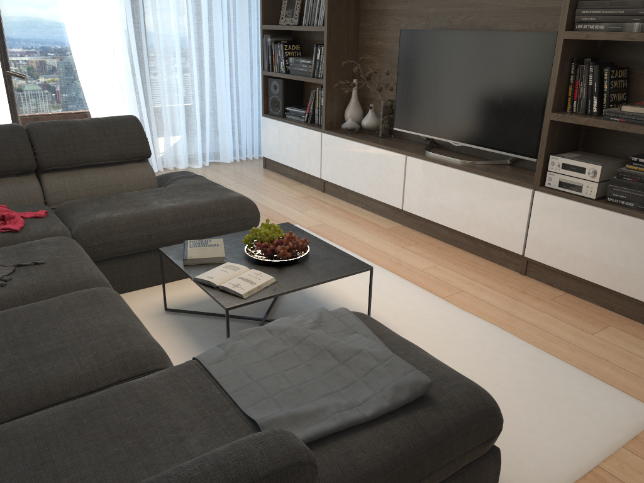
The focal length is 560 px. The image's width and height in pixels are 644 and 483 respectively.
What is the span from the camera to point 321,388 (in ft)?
4.74

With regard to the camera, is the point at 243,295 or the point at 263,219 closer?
the point at 243,295

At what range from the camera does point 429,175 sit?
11.9 feet

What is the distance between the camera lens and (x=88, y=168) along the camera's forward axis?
3285 mm

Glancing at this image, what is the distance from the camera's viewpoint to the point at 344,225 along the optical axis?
3.95 meters

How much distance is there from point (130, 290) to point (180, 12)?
3.11m

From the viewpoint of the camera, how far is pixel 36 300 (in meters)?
1.99

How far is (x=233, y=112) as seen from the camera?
18.2 feet

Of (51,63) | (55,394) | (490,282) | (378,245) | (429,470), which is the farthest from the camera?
(51,63)

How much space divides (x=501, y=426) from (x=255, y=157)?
463 cm

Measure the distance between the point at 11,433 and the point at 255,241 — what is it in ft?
4.51

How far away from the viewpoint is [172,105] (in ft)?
16.7

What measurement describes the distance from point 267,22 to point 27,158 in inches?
107

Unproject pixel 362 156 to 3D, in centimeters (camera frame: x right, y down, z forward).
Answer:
(30, -63, 417)

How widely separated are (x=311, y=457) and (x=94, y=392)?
83cm

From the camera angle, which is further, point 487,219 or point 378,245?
point 378,245

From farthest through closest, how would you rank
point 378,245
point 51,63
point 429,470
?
1. point 51,63
2. point 378,245
3. point 429,470

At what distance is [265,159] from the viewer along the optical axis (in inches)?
215

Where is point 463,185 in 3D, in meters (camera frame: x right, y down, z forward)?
(0.87, -0.34, 3.42)

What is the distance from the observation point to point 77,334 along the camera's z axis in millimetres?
1709

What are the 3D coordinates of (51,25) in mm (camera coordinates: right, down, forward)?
(-2295, -1831, 4728)

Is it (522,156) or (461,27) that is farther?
(461,27)

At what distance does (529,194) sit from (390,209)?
120 centimetres
